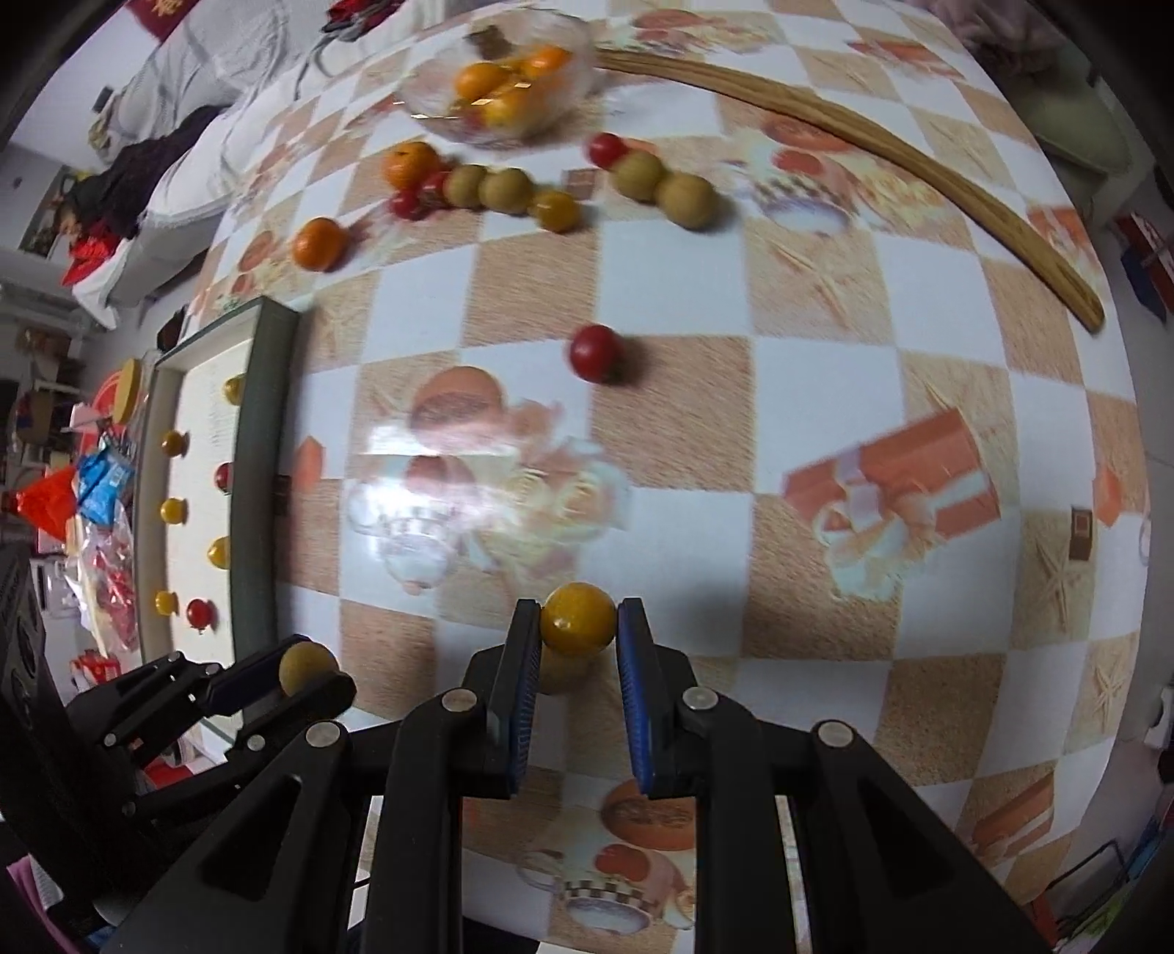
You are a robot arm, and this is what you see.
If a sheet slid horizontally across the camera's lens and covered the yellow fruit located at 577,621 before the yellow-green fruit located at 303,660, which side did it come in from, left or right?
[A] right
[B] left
A
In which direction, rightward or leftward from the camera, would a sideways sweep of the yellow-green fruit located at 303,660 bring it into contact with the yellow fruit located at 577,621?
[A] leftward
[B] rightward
B
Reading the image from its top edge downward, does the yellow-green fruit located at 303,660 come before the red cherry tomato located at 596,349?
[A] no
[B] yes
A
